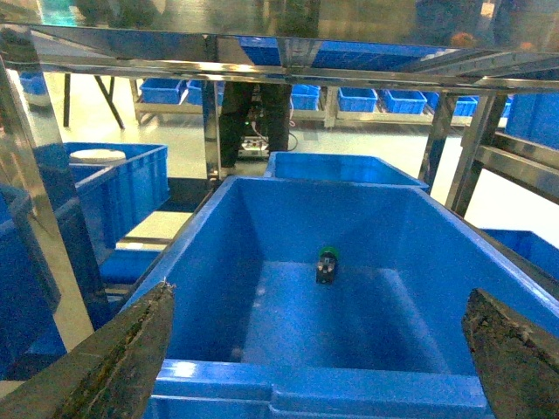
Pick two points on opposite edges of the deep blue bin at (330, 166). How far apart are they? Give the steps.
Real size ~ 34.2 cm
Opposite edges: (268, 162), (406, 173)
Size in pixels = sqrt((406 - 268)**2 + (173 - 162)**2) = 138 px
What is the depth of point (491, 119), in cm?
94.0
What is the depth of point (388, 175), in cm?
93.8
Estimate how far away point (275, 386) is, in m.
0.199
